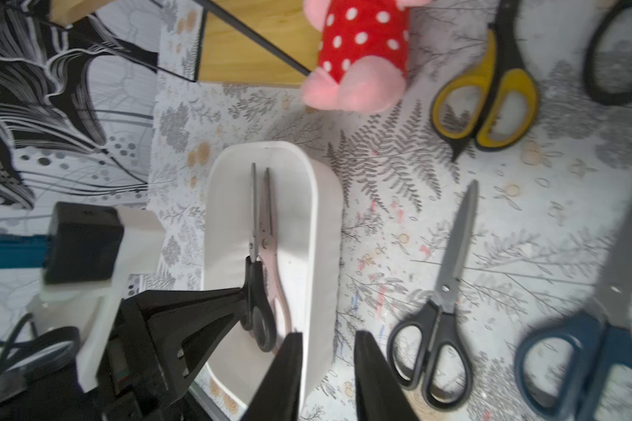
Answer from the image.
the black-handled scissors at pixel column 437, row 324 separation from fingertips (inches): 5.8
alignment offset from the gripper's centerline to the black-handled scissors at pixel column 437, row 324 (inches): right: 3.5, down: 3.4
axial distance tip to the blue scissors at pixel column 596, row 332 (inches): 1.7
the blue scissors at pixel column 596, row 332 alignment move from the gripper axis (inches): right: 6.4, down: 1.8
